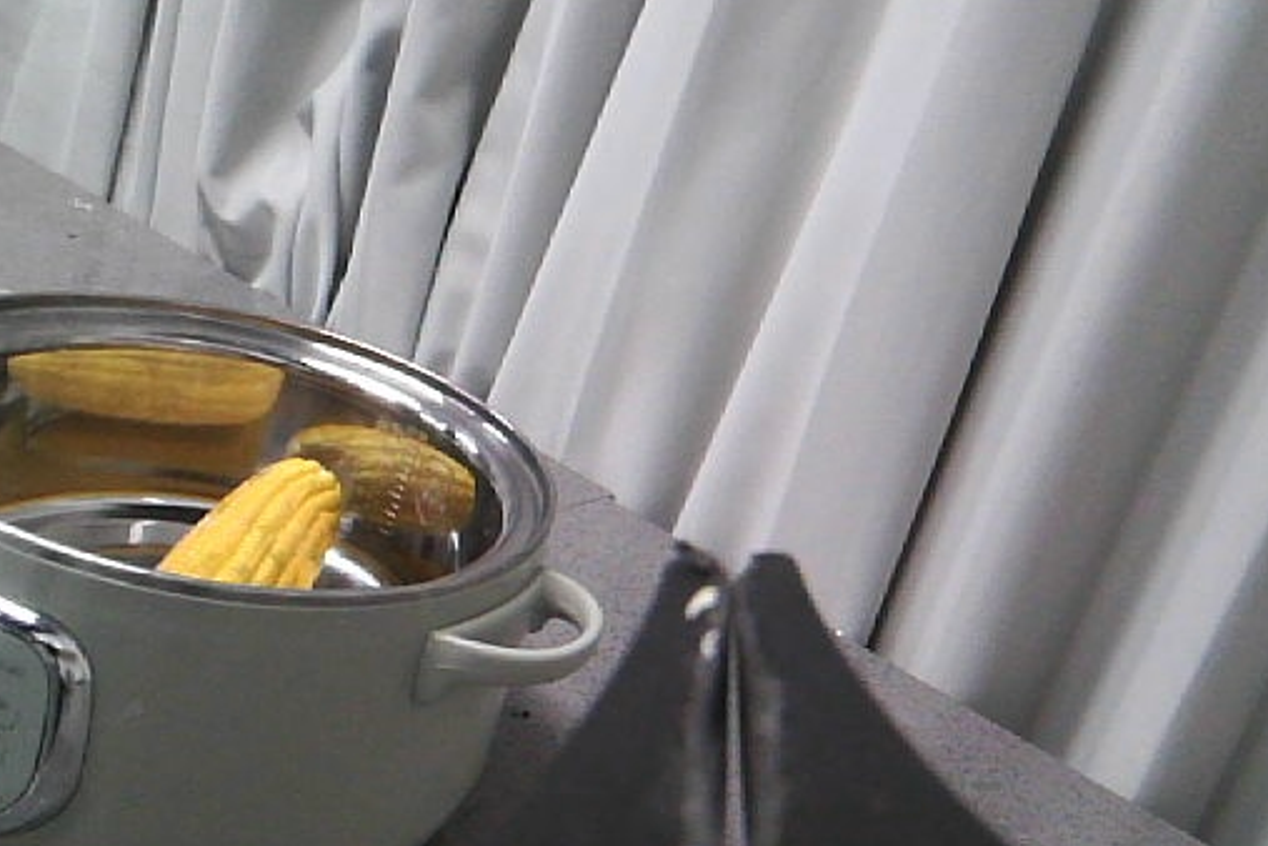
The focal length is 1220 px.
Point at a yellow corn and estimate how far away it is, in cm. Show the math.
Pixel: (406, 484)
Endpoints: (360, 516), (402, 433)
Span in pixels = √((402 − 360)² + (516 − 433)²) = 93 px
Physical span ≈ 4.1 cm
Depth = focal length × physical span ÷ span in pixels = 1220 × 4.1 ÷ 93 = 53.8 cm
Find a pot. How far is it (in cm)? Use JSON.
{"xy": [161, 752], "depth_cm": 34.5}
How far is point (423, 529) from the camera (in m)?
0.532
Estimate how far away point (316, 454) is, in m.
0.553
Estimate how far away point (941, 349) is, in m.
0.737
